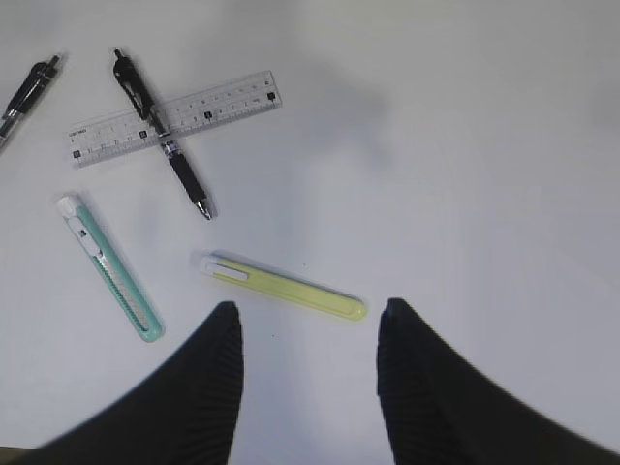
[request] How far does the camera sit from pixel (345,40) in mm? A rough figure will do.
[reply] about 359 millimeters
[request] Measure the straight-line distance from pixel (115,440) to pixel (345,40). I need it in mm. A rough figure will do.
[reply] about 340 millimeters
[request] How far away does pixel (492,364) sit from the point where this was shot in mm? A rough figure will do.
[reply] about 354 millimeters
[request] Out of pixel (147,333) and pixel (115,440), which is closer in?
[reply] pixel (115,440)
[request] Find the depth of pixel (84,195). I need it in mm. A rough figure will do.
[reply] about 372 millimeters
[request] Can you tell if pixel (253,123) is more than 800 millimeters away from the camera?
[reply] no
